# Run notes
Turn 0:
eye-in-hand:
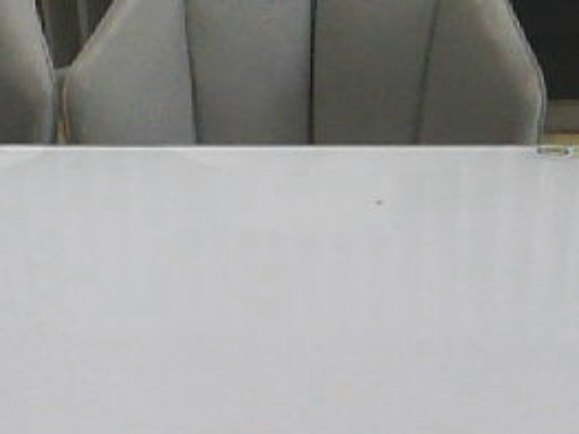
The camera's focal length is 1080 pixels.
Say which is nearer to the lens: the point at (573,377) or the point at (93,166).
the point at (573,377)
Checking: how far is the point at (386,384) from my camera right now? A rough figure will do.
Its depth is about 53 cm.
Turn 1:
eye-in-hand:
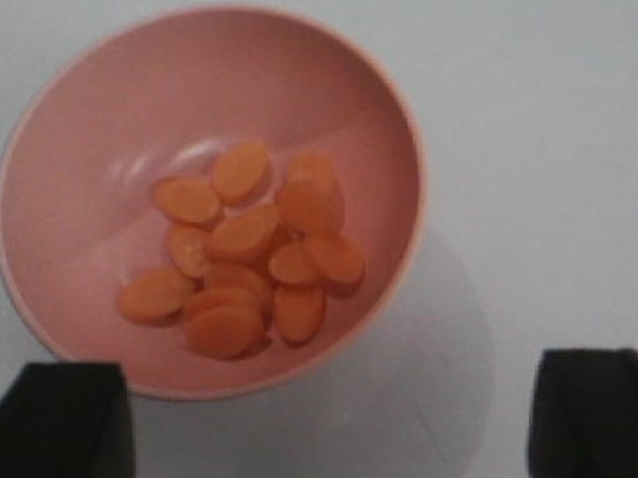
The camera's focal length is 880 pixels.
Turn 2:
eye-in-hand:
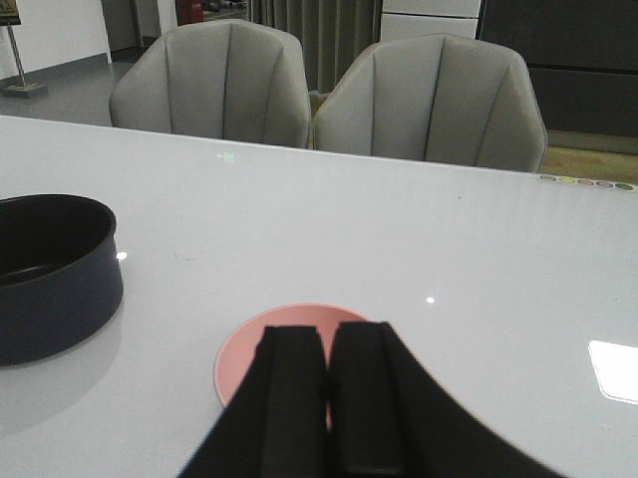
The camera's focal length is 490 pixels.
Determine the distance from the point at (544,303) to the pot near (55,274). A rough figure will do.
46 cm or so.
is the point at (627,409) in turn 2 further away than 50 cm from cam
No
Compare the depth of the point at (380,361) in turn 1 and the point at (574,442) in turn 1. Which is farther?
The point at (380,361) in turn 1 is the more distant one.
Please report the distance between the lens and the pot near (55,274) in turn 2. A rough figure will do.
Maybe 39 cm.
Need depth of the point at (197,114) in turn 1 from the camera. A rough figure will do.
That's 33 cm.
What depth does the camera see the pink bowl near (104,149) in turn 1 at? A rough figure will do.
It's roughly 31 cm from the lens.
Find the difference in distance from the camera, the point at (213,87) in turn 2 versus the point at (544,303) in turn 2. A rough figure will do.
Looks like 69 cm.
